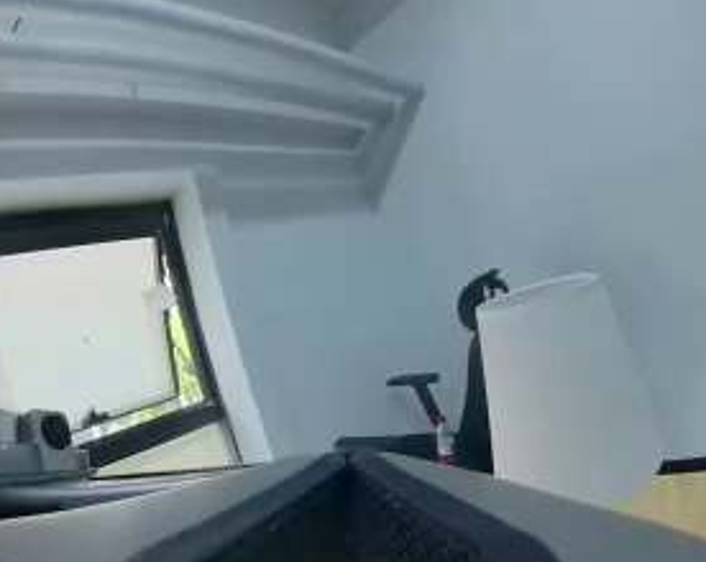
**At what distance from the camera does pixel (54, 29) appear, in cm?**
77.7 cm

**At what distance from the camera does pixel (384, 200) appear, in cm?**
199.8 cm

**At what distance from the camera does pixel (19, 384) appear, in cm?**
118.7 cm

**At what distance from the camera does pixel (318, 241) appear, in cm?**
174.8 cm

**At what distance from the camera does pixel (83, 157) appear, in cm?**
111.6 cm

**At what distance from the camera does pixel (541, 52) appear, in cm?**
130.2 cm

